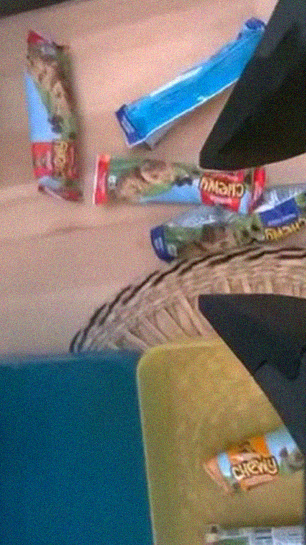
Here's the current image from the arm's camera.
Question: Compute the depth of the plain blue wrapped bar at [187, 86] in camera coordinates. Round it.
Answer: 12 inches

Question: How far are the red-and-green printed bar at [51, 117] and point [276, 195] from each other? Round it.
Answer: 7 inches

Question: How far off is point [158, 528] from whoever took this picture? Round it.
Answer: 11 inches

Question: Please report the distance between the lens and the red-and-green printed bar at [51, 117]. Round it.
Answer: 13 inches

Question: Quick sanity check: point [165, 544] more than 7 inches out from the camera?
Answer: yes

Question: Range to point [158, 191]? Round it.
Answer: 13 inches

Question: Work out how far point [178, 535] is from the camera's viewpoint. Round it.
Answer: 13 inches

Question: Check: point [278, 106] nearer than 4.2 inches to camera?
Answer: yes

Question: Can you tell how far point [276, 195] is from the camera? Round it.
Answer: 12 inches

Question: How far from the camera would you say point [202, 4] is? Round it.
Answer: 13 inches

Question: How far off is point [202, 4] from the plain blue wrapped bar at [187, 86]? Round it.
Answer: 3 inches

